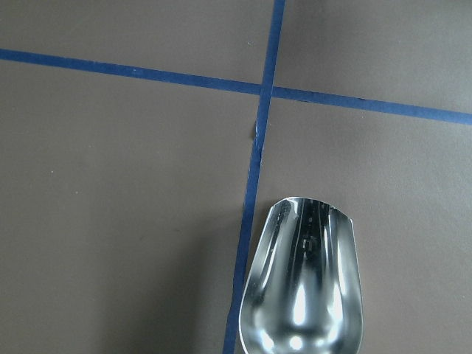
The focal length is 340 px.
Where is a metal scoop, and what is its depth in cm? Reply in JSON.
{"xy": [302, 304], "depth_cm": 28.5}
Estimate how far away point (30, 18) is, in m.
0.32
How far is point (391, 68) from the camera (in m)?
0.31
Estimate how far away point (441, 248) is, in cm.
30.6
